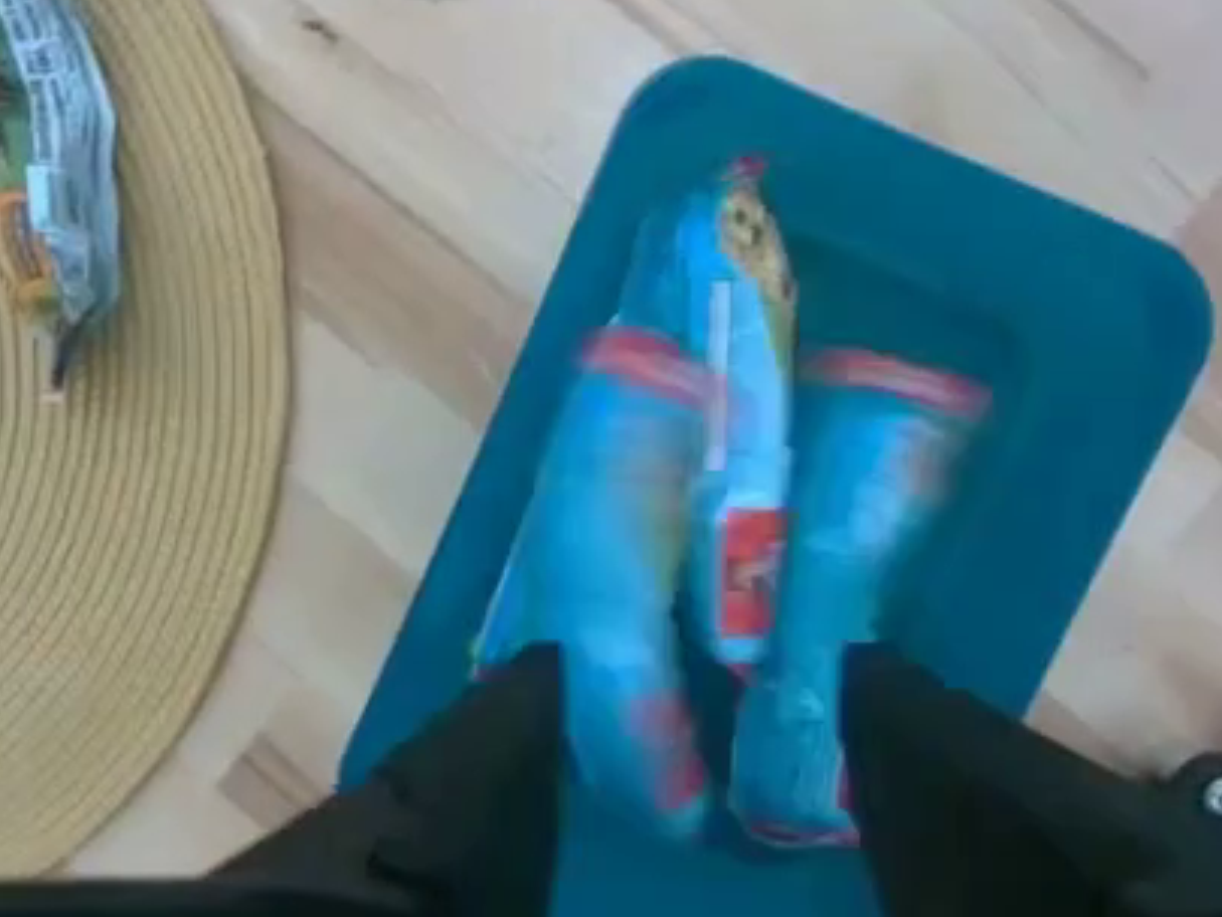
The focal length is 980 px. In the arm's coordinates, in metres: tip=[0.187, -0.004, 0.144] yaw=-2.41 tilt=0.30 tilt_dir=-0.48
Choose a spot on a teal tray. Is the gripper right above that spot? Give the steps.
Teal tray: pixel (1090, 266)
Where the gripper would land: (715, 554)
Error right in the picture ≈ 0.077 m
Error up in the picture ≈ 0.064 m
Picture right, in the arm's axes = (cos(yaw), sin(yaw)) = (cos(-2.41), sin(-2.41)) = (-0.744, -0.668)
Picture up, in the arm's axes = (-sin(yaw), cos(yaw)) = (0.668, -0.744)
Move = error right · picture right + error up · picture up = 0.077 · (-0.744, -0.668) + 0.064 · (0.668, -0.744) = (-0.015, -0.099) m
New position = tip + move = (0.187, -0.004) + (-0.015, -0.099) = (0.172, -0.103) m
Length of the move = √((-0.015)² + (-0.099)²) = 0.100 m
Lined up (within 0.02 m)? 0.100 ≥ 0.02, so no
